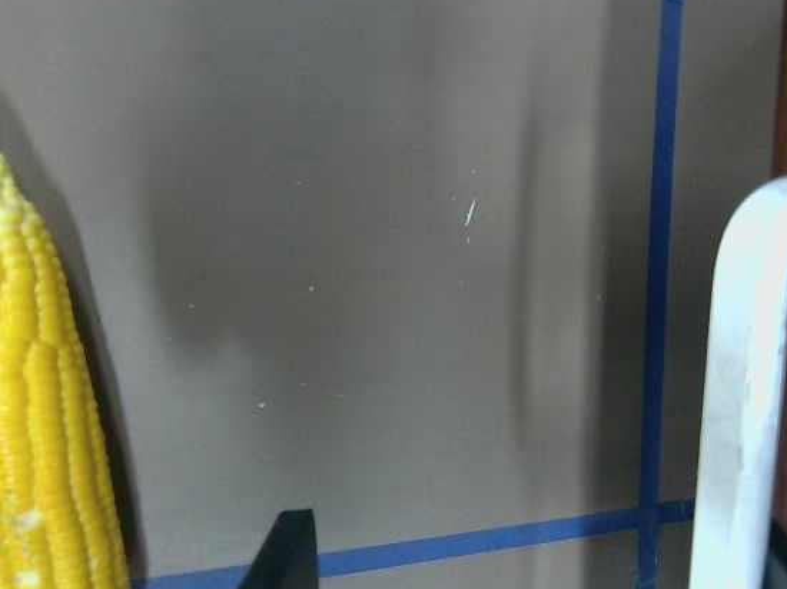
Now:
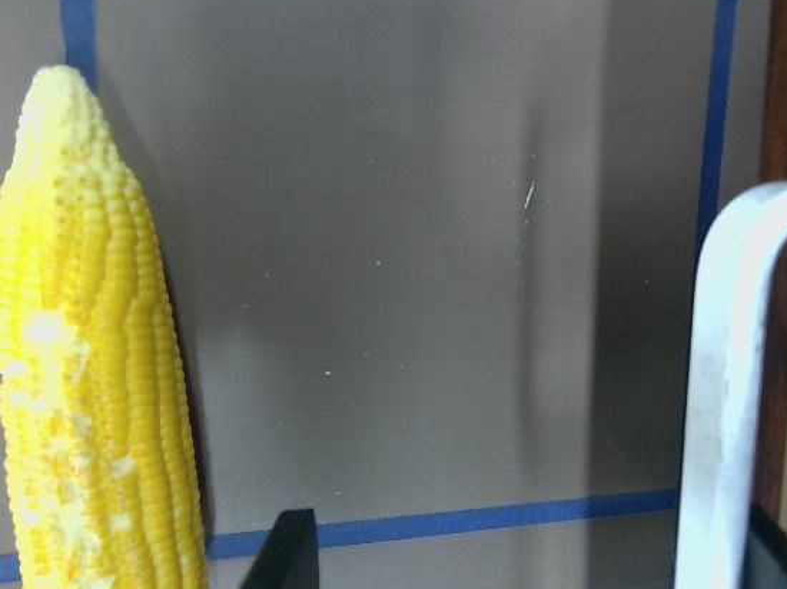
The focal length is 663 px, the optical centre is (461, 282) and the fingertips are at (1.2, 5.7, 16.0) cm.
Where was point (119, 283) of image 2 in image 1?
[16, 327]
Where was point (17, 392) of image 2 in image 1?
out of view
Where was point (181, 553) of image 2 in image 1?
out of view
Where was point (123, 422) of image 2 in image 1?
[26, 473]
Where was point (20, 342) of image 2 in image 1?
out of view
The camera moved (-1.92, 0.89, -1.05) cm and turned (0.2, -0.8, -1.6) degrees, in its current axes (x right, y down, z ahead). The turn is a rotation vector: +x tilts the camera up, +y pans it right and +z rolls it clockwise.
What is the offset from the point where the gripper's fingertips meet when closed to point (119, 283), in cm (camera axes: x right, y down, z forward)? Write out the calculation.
In image 1: (16, 327)
Lens distortion: small
Corrected for the turn = (16, 327) rotated by (-0.2, 0.8, 1.6) degrees = (28, 317)
Disparity in x = 28 − 119 = -91 px
Pixels from centre = 28 − 461 = -433 px
Depth = (focal length × move right − pixels from centre × move ahead) ÷ disparity = (663 × (-1.92) − (-433) × (-1.05)) ÷ (-91) = (-1272.96 − 454.65) ÷ (-91) = -1727.61 ÷ (-91) = 19.0 cm
Right of the camera = (x − centre x) × depth ÷ focal length = (119 − 461) × 19.0 ÷ 663 = -9.8 cm
Down from the camera = (y − centre y) × depth ÷ focal length = (283 − 282) × 19.0 ÷ 663 = 0.0 cm
From the fingertips = (right, down, depth) − fingertips = (-9.8, 0.0, 19.0) − (1.2, 5.7, 16.0) = (-11.0, -5.7, 3.0) cm
Between the fingers? no
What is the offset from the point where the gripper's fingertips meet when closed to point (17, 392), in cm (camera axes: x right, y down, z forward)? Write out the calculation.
In image 1: out of view, so can't triangulate
Estimated depth ≈ 18.2 cm
Right of the camera = (x − centre x) × depth ÷ focal length = (17 − 461) × 18.2 ÷ 663 = -12.2 cm
Down from the camera = (y − centre y) × depth ÷ focal length = (392 − 282) × 18.2 ÷ 663 = 3.0 cm
From the fingertips = (right, down, depth) − fingertips = (-12.2, 3.0, 18.2) − (1.2, 5.7, 16.0) = (-13.4, -2.7, 2.2) cm
Between the fingers? no
